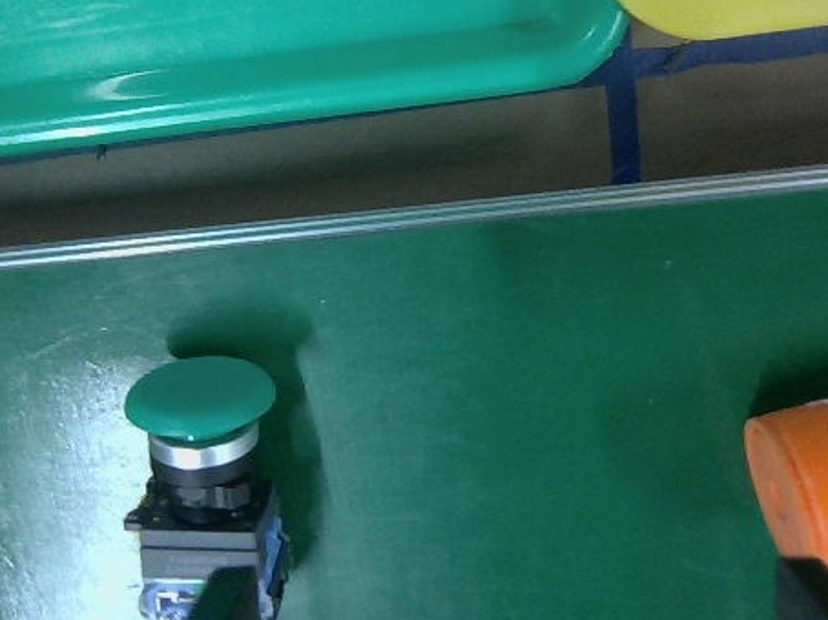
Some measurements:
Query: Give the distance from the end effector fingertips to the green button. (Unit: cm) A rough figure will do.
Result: 11cm.
